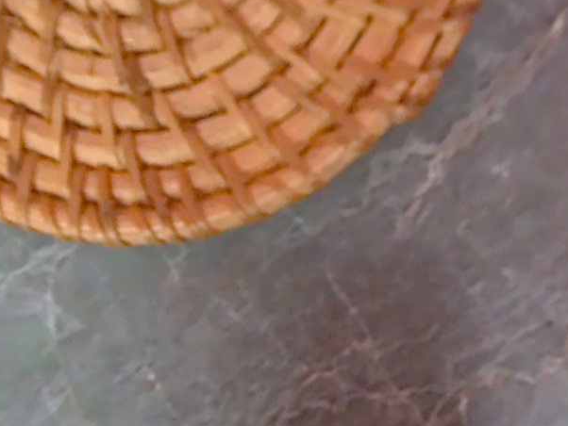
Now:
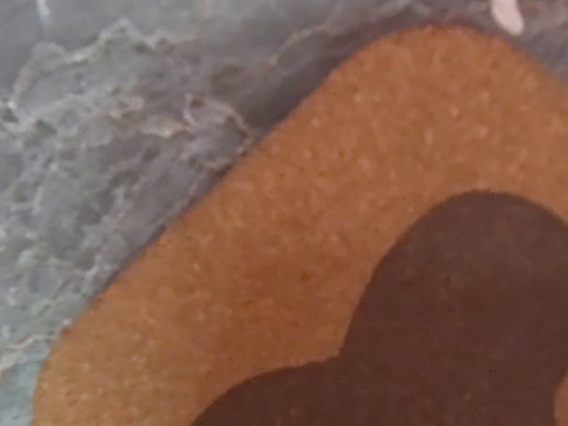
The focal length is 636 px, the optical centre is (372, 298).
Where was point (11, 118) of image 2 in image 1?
out of view
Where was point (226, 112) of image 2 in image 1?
out of view
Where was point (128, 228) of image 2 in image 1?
out of view
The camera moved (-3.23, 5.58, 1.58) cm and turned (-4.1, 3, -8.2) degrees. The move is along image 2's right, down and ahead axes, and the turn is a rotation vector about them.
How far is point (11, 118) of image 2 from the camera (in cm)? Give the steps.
Match in image 1: out of view, so can't triangulate
Depth by eye ≈ 8.8 cm
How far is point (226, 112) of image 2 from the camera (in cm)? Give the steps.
Match in image 1: out of view, so can't triangulate
Depth by eye ≈ 8.8 cm
